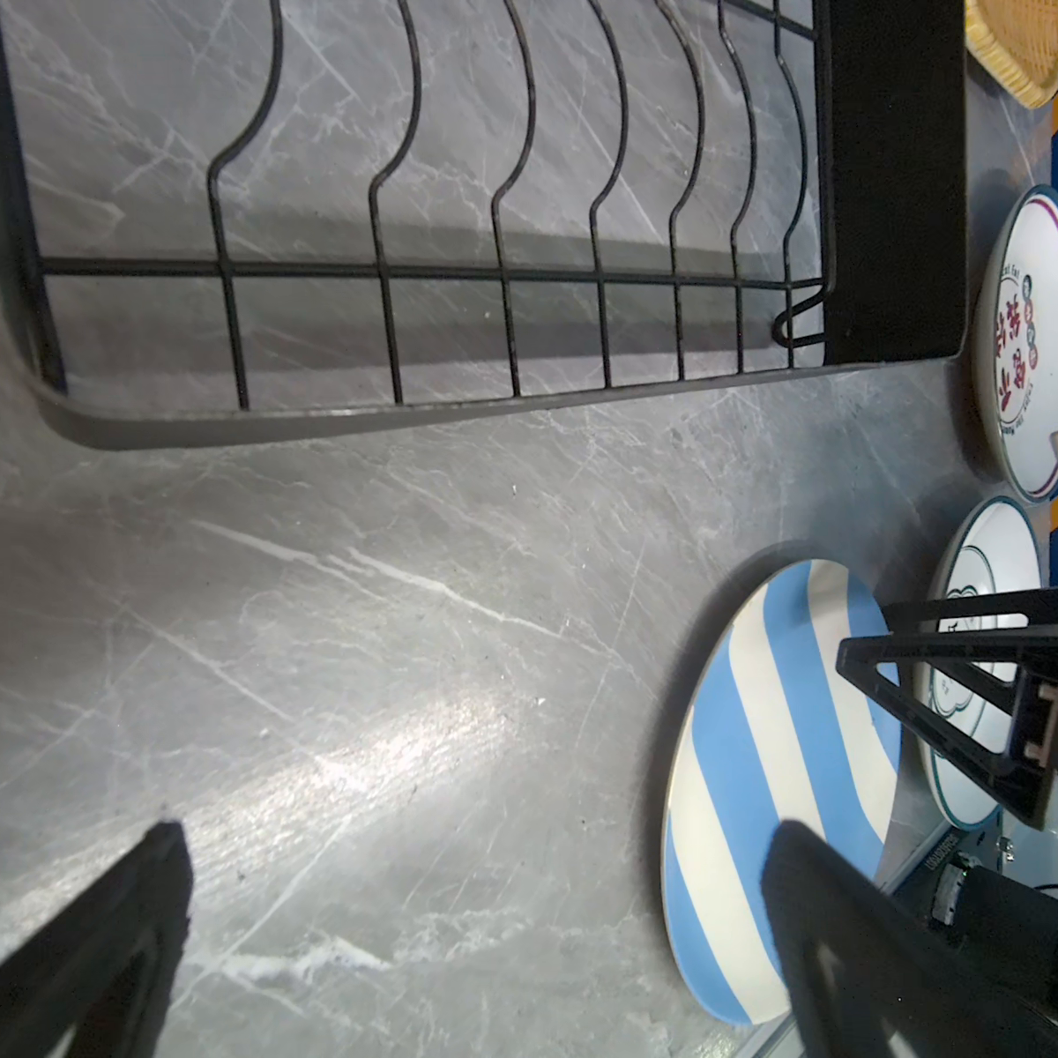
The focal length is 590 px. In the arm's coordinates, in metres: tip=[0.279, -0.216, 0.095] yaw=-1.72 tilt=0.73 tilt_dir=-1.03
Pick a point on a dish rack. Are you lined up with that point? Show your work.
Dish rack: at (888, 292)
Going straight down, the gripper lands at: (319, 710)
Offset right in the image ≈ 0.213 m
Offset up in the image ≈ 0.130 m
Image right, in the arm's axes = (cos(yaw), sin(yaw)) = (cos(-1.72), sin(-1.72)) = (-0.149, -0.989)
Image up, in the arm's axes = (-sin(yaw), cos(yaw)) = (0.989, -0.149)
Move = offset right × image right + offset up × image up = 0.213 × (-0.149, -0.989) + 0.130 × (0.989, -0.149) = (0.097, -0.230) m
New position = tip + move = (0.279, -0.216) + (0.097, -0.230) = (0.376, -0.446) m
Distance to move = √(0.097² + (-0.230)²) = 0.250 m
Lined up (within 0.02 m)? 0.250 ≥ 0.02, so no
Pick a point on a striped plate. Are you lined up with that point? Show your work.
Striped plate: at (788, 747)
Going straight down, the gripper lands at: (319, 710)
Offset right in the image ≈ 0.233 m
Offset up in the image ≈ -0.061 m
Image right, in the arm's axes = (cos(yaw), sin(yaw)) = (cos(-1.72), sin(-1.72)) = (-0.149, -0.989)
Image up, in the arm's axes = (-sin(yaw), cos(yaw)) = (0.989, -0.149)
Move = offset right × image right + offset up × image up = 0.233 × (-0.149, -0.989) + (-0.061) × (0.989, -0.149) = (-0.095, -0.221) m
New position = tip + move = (0.279, -0.216) + (-0.095, -0.221) = (0.184, -0.437) m
Distance to move = √((-0.095)² + (-0.221)²) = 0.241 m
Lined up (within 0.02 m)? 0.241 ≥ 0.02, so no
